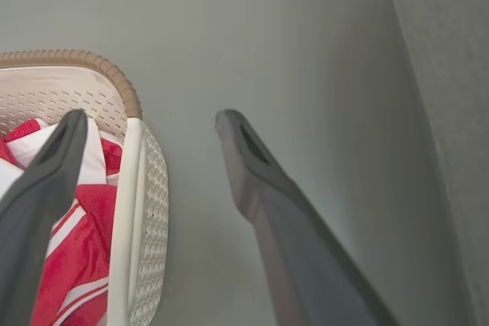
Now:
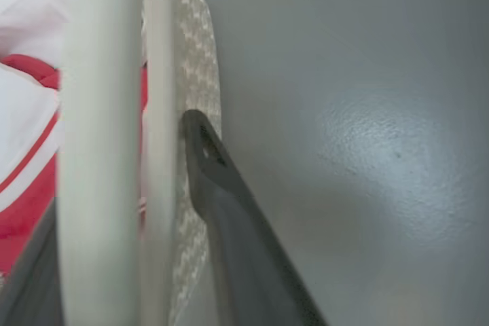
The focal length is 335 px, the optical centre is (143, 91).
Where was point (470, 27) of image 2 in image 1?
[314, 173]
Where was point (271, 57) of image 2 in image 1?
[211, 183]
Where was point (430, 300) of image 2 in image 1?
out of view
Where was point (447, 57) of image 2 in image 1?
[304, 189]
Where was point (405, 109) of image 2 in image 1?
hidden
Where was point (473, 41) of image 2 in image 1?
[316, 181]
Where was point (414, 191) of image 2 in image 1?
hidden
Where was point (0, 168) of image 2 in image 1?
hidden
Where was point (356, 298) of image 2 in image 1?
out of view
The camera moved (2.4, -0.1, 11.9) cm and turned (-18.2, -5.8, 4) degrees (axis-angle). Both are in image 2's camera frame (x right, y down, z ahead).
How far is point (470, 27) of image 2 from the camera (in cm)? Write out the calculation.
Match in image 1: (314, 173)
Lens distortion: too large to triangulate
Depth: about 13.9 cm
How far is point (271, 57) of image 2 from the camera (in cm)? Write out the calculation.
Match in image 1: (211, 183)
Lens distortion: small
Corrected for the turn = (211, 183) rotated by (18.2, 5.8, -4) degrees = (247, 69)
Disparity in x = 247 - 271 = -24 px
Pixels from centre = 247 - 143 = 104 px
Depth = (focal length * move right - pixels from centre * move ahead) / disparity = (335 * 2.4 - 104 * 11.9) / (-24) = (804 - 1237.6) / (-24) = -433.6 / (-24) = 18.1 cm
